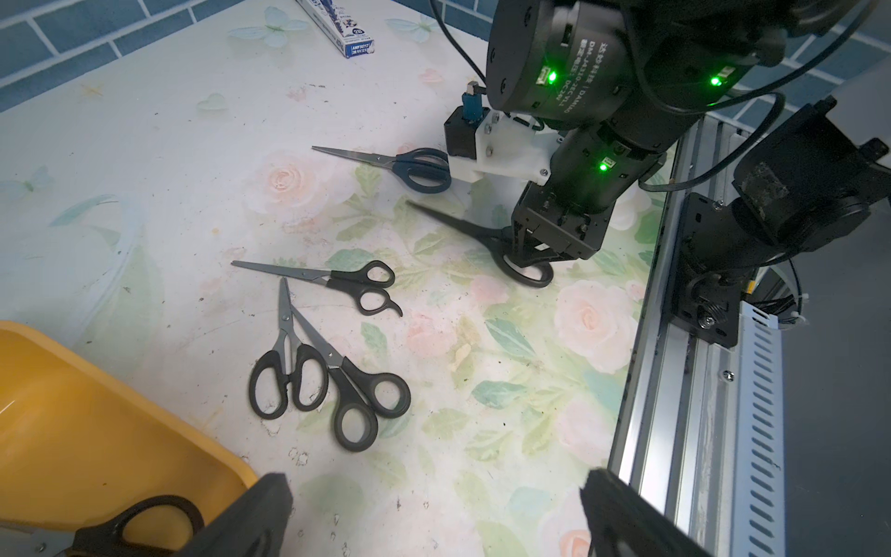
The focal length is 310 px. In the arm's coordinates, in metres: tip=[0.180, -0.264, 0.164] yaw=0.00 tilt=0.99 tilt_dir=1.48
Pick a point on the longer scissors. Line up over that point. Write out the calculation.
Longer scissors: at (354, 283)
Going straight down, the gripper lands at: (409, 482)
Error right in the picture ≈ -0.057 m
Error up in the picture ≈ 0.151 m
Picture right, in the arm's axes = (cos(yaw), sin(yaw)) = (cos(0.00), sin(0.00)) = (1.000, 0.000)
Picture up, in the arm's axes = (-sin(yaw), cos(yaw)) = (0.000, 1.000)
Move = error right · picture right + error up · picture up = -0.057 · (1.000, 0.000) + 0.151 · (0.000, 1.000) = (-0.057, 0.151) m
Target = tip + move = (0.180, -0.264) + (-0.057, 0.151) = (0.123, -0.113) m
Distance to move = √((-0.057)² + 0.151²) = 0.161 m
Lined up to begin with (within 0.02 m)? 0.161 ≥ 0.02, so no
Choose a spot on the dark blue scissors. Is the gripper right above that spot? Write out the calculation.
Dark blue scissors: at (422, 163)
Going straight down, the gripper lands at: (409, 482)
Error right in the picture ≈ 0.003 m
Error up in the picture ≈ 0.302 m
Picture right, in the arm's axes = (cos(yaw), sin(yaw)) = (cos(0.00), sin(0.00)) = (1.000, 0.000)
Picture up, in the arm's axes = (-sin(yaw), cos(yaw)) = (0.000, 1.000)
Move = error right · picture right + error up · picture up = 0.003 · (1.000, 0.000) + 0.302 · (0.000, 1.000) = (0.003, 0.302) m
Target = tip + move = (0.180, -0.264) + (0.003, 0.302) = (0.183, 0.038) m
Distance to move = √(0.003² + 0.302²) = 0.302 m
Lined up (within 0.02 m)? 0.302 ≥ 0.02, so no
